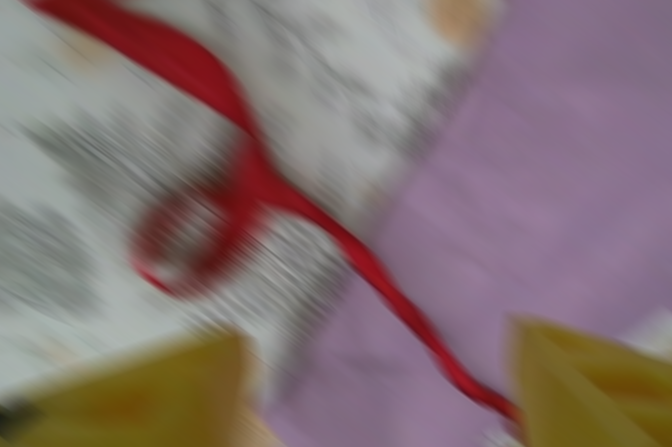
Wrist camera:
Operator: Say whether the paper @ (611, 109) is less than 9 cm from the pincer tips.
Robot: No.
